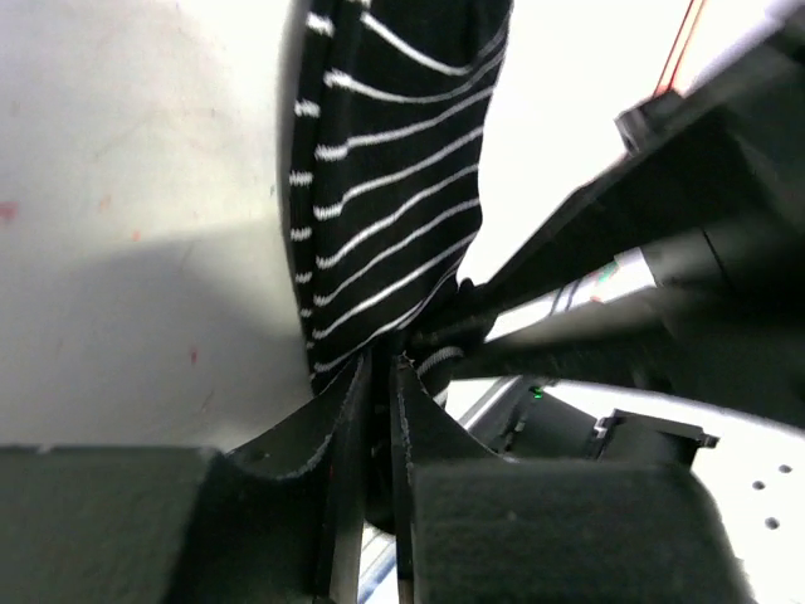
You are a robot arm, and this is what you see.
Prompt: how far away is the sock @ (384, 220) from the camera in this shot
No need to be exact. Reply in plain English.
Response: 13 cm, roughly.

